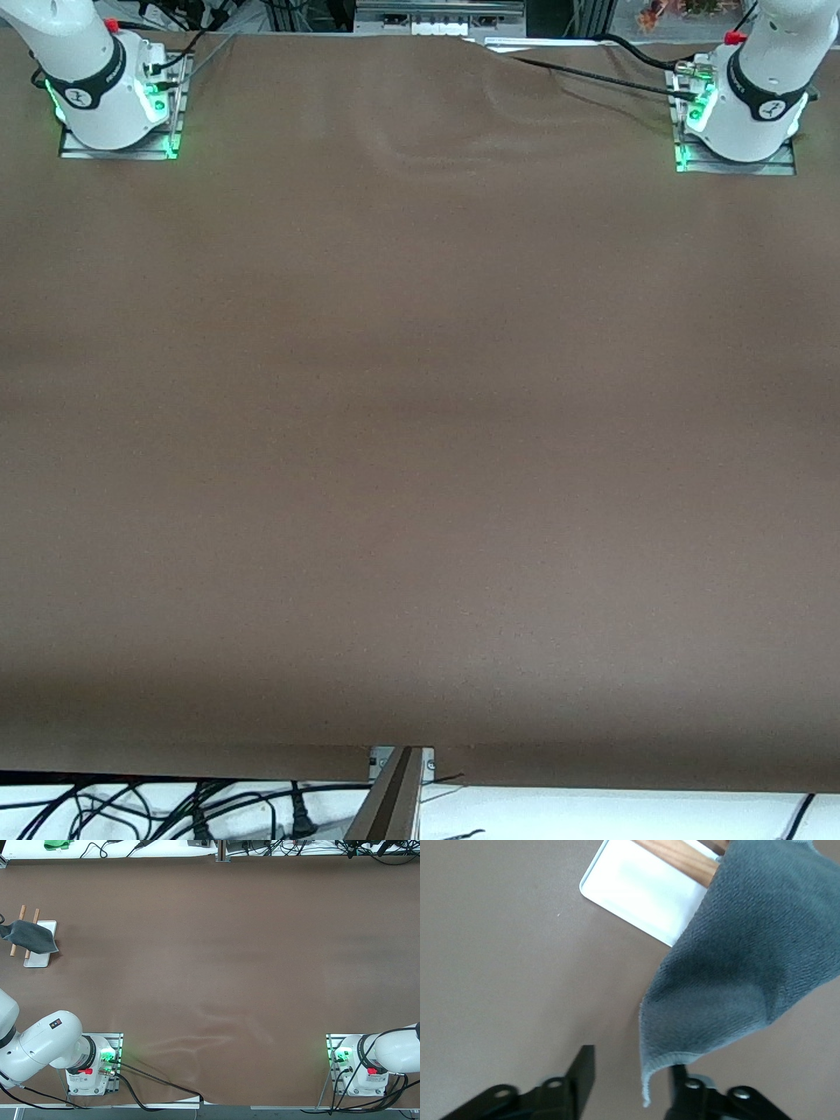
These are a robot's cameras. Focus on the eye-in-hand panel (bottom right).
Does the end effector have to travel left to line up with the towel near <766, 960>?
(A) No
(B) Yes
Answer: A
